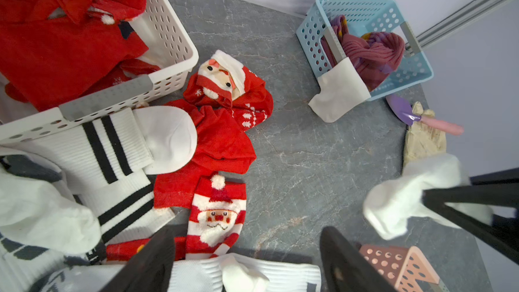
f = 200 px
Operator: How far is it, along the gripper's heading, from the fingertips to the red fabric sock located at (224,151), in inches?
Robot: 6.5 inches
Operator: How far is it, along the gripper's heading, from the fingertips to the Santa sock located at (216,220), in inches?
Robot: 4.5 inches
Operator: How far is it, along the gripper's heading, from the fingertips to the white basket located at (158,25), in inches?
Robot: 9.9 inches
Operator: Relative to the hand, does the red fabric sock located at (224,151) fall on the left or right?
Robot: left
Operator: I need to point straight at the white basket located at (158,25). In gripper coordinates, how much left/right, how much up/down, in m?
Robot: 0.122 meters to the left, then 0.084 meters up
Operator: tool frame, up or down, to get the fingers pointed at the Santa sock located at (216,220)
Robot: down
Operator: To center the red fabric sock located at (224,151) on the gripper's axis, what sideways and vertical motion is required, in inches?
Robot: 1.0 inches to the left, then 2.4 inches down
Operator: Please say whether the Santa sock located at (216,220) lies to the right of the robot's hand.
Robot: no
